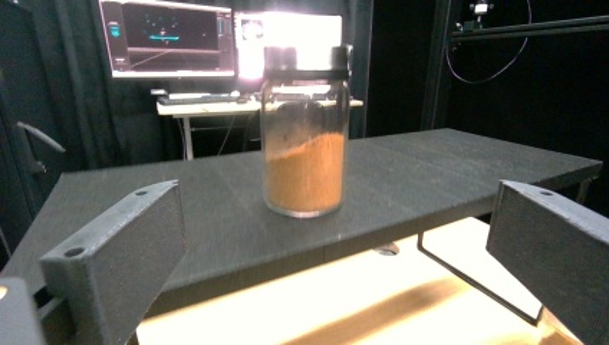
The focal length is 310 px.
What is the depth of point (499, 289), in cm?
38.2
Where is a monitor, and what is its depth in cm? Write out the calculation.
Position in the image: (168, 38)
Endpoints: (105, 39), (231, 39)
Size in the image = 231 − 105 = 126 px
Physical size ≈ 74.9 cm
Depth = focal length × physical size / size in the image = 310 × 74.9 / 126 = 184.3 cm
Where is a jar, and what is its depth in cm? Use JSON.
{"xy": [305, 89], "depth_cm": 21.1}
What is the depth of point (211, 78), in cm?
210.4
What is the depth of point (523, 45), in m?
1.06
